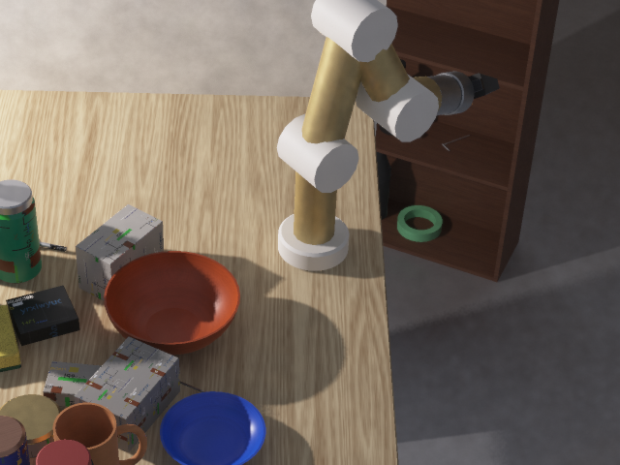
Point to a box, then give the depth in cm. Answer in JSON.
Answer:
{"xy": [134, 387], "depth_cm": 192.4}

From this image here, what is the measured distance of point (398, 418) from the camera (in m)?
3.174

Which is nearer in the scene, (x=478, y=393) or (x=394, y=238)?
(x=478, y=393)

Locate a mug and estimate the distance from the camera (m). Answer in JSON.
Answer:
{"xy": [95, 431], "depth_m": 1.871}

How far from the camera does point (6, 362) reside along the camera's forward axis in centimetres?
201.4

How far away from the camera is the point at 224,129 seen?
2.446 meters

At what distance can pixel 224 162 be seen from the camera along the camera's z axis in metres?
2.381

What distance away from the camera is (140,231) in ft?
6.980

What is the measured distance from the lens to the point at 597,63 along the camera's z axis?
13.773 feet

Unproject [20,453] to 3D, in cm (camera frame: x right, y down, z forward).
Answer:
(-34.0, 26.1, 178.0)

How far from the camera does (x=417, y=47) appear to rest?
3242 mm

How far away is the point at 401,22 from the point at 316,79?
1.304 m

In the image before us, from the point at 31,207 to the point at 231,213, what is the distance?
332mm

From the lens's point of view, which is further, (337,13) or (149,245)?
(149,245)

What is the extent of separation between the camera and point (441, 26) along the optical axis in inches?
130.24

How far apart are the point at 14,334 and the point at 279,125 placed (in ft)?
2.066

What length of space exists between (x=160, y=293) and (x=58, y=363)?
0.197 m

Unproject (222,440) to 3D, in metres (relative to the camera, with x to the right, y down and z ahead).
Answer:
(-0.113, 0.267, 1.942)

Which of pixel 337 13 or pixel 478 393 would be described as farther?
pixel 478 393
